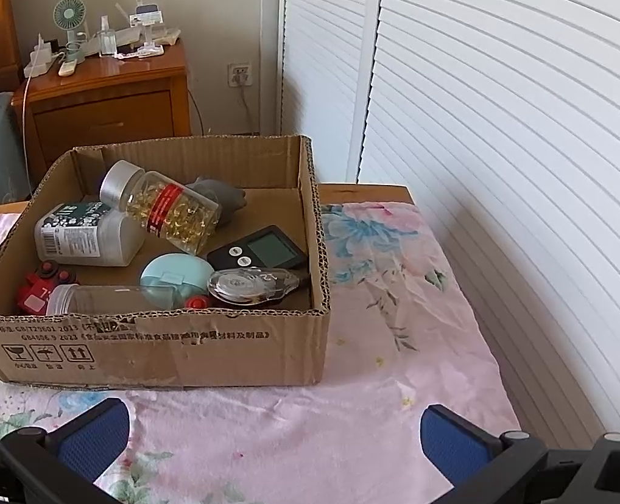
Q: How far is the white bottle at (87, 236) away from the open cardboard box at (169, 352)?
A: approx. 0.134 metres
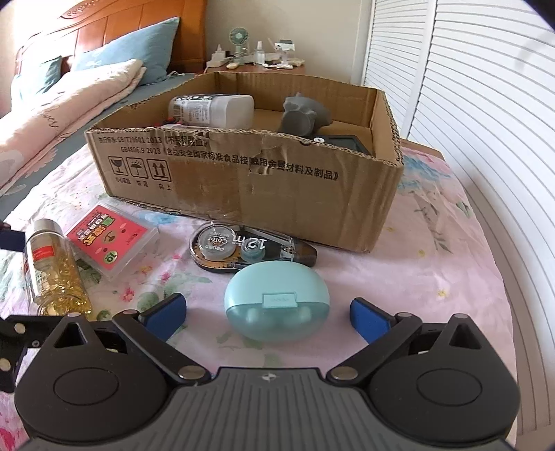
Q: How far is the earbud case at (278, 305) away from the floral pink bedsheet at (434, 264)?
A: approx. 0.132 metres
